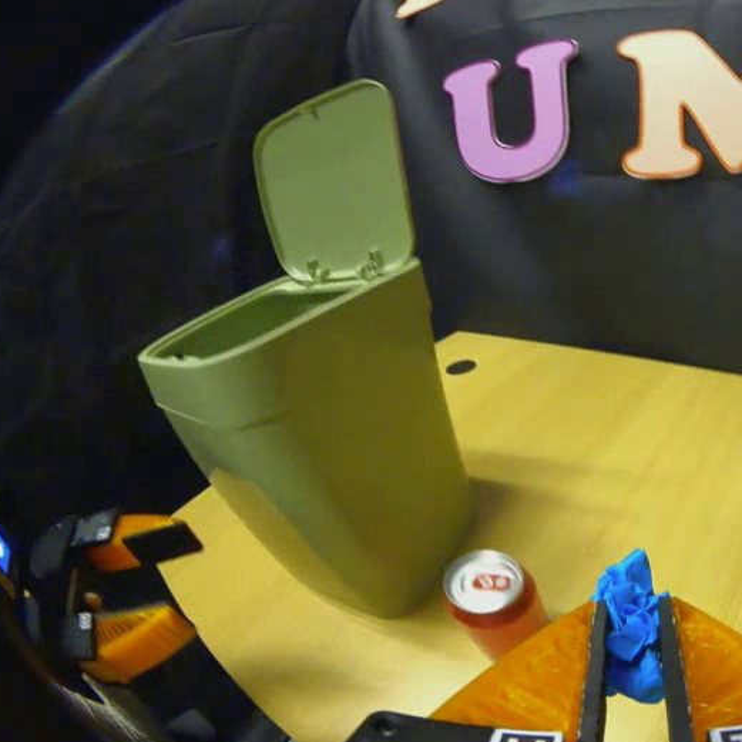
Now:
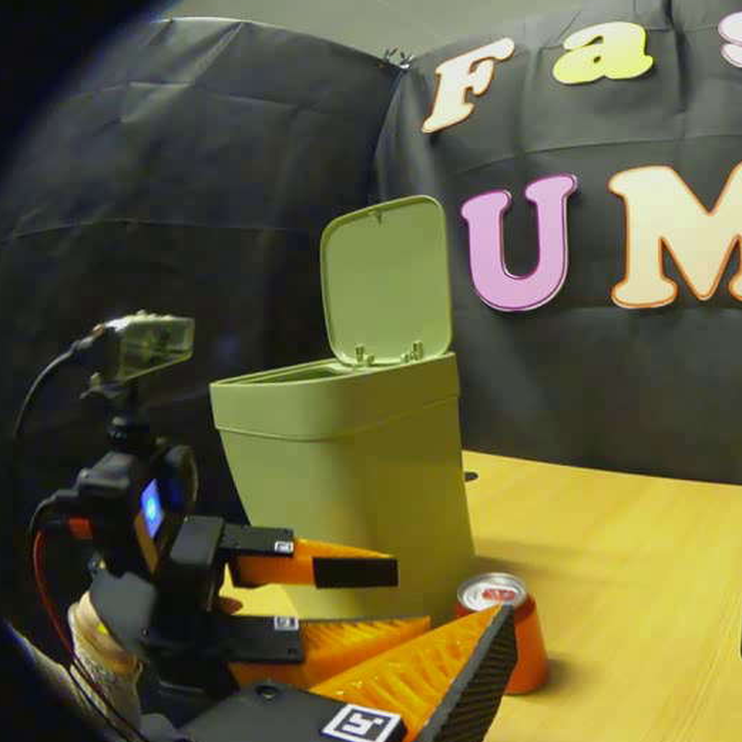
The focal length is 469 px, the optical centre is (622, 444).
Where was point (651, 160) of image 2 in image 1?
[669, 24]
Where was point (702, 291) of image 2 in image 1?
[732, 163]
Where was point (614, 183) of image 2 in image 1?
[624, 46]
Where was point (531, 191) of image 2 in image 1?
[524, 58]
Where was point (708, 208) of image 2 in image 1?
[740, 76]
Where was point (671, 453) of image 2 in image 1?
[691, 342]
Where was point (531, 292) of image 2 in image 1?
[527, 162]
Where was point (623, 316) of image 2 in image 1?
[635, 186]
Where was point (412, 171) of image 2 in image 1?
[387, 55]
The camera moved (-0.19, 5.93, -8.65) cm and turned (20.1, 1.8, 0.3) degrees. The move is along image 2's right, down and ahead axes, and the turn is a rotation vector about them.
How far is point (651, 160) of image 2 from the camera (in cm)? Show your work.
In image 1: (669, 24)
Lens distortion: too large to triangulate
Depth: about 70.1 cm
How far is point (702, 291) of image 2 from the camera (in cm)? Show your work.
In image 1: (732, 163)
Lens distortion: too large to triangulate
Depth: about 73.5 cm
